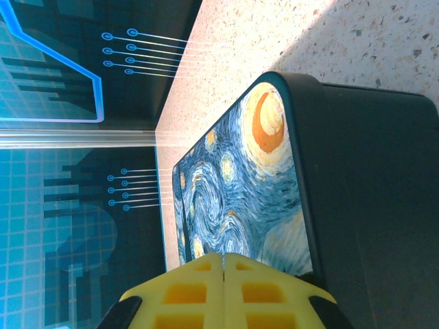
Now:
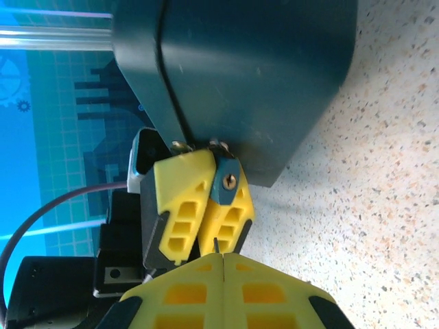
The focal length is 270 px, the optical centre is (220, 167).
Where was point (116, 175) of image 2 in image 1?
[79, 276]
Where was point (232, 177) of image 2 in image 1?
moved
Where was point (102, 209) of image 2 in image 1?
[60, 316]
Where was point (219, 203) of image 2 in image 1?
out of view
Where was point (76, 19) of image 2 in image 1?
[52, 123]
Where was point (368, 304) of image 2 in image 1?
out of view
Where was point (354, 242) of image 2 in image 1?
out of view
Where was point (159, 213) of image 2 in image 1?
out of view
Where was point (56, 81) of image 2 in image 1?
[25, 179]
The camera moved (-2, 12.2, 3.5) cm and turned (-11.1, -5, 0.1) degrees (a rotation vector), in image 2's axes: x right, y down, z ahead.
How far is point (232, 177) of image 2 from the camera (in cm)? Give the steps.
In image 1: it moved, so can't triangulate
Depth: about 13.9 cm
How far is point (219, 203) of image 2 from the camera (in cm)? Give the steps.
In image 1: out of view, so can't triangulate
Depth: about 14.0 cm
